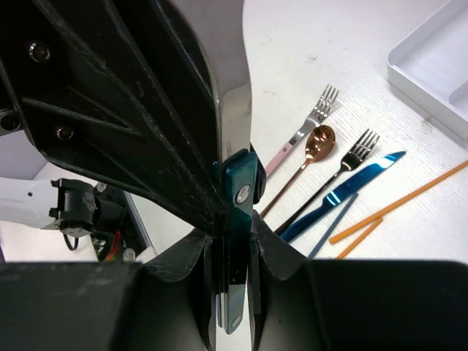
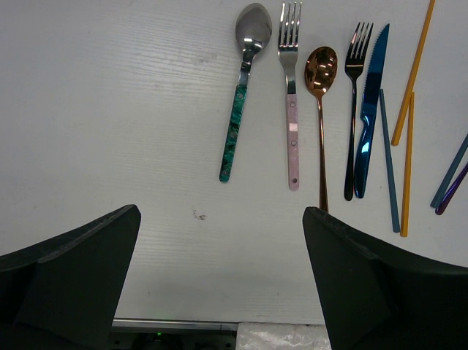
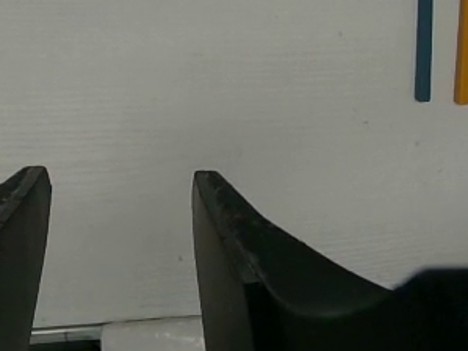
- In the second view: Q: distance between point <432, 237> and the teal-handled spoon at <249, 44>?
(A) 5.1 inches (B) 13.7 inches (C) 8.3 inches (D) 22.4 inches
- B
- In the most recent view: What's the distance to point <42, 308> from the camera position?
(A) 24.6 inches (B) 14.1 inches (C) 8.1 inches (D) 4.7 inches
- B
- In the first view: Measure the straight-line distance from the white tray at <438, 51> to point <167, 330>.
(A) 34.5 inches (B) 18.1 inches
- B
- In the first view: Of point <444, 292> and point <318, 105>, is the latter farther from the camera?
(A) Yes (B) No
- A
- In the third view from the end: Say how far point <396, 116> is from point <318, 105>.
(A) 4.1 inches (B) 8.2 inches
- A
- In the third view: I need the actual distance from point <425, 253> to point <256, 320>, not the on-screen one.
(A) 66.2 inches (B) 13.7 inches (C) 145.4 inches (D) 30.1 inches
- B
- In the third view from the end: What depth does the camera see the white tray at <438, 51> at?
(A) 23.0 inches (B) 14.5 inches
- B
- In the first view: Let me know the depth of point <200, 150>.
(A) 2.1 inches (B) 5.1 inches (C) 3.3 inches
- C
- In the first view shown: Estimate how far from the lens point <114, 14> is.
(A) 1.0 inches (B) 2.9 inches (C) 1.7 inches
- B
